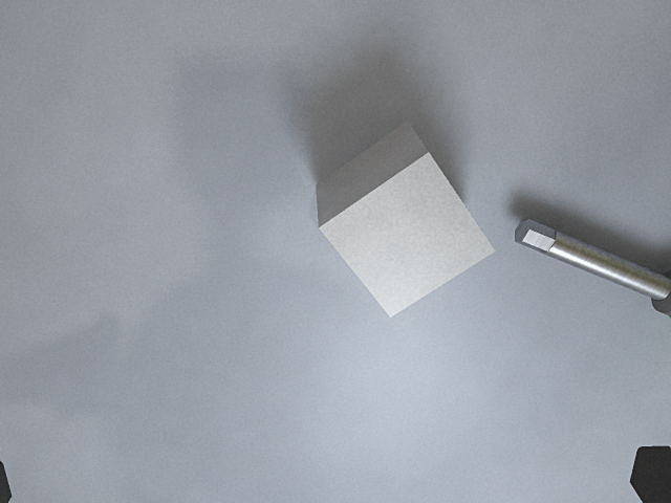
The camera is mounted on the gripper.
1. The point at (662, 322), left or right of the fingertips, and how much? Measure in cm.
12.2cm to the right to line up with the point at (662, 322).
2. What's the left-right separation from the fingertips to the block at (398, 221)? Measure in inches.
From here, 0.8in to the right.
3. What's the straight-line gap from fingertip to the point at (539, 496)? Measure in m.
Close to 0.187m.
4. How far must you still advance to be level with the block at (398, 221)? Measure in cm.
Around 7.2cm forward.
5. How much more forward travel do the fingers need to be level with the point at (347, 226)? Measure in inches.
Looks like 2.8in.
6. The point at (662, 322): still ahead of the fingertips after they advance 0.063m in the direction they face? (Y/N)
Y
